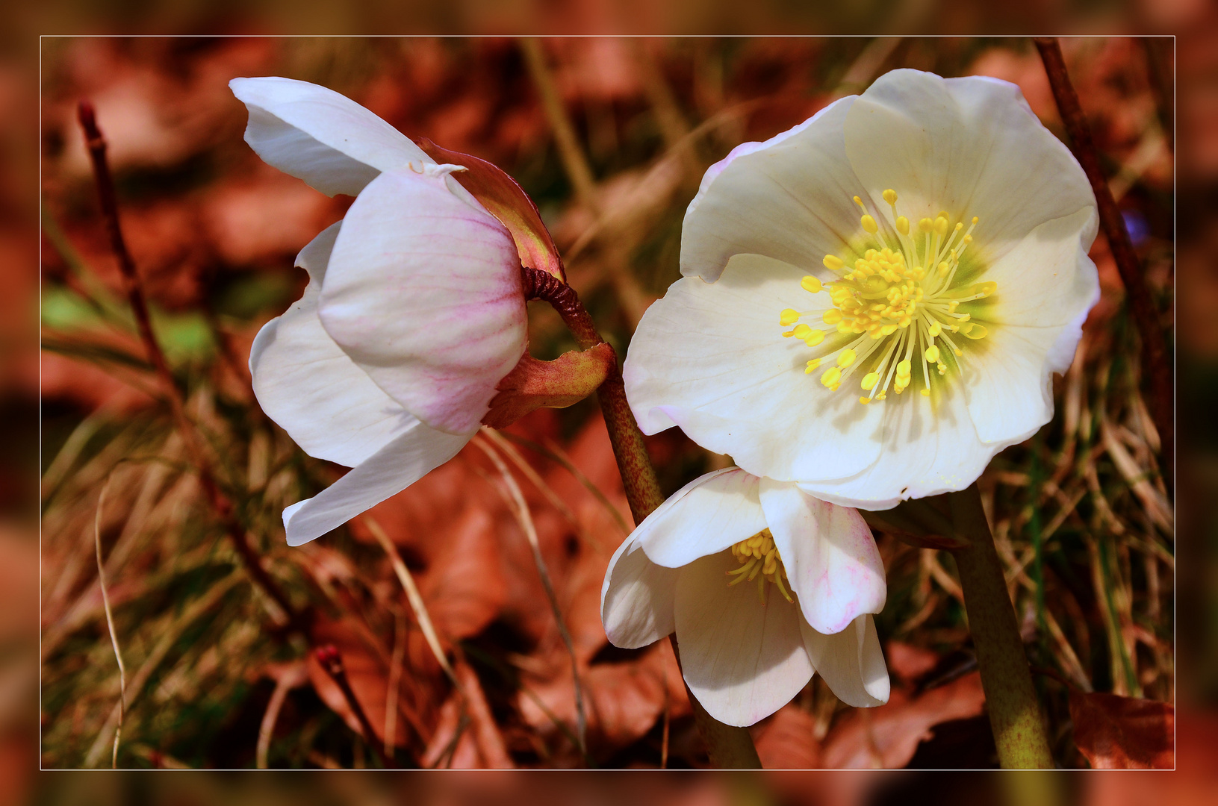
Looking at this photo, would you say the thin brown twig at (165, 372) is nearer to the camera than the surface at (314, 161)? Nope.
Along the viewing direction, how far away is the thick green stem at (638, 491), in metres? 0.172 metres.
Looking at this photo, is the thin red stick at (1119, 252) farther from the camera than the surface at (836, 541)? Yep.
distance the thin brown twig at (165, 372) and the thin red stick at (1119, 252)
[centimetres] 16.3 centimetres.
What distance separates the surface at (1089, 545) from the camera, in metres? 0.236 metres.
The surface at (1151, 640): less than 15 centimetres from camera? Nope.
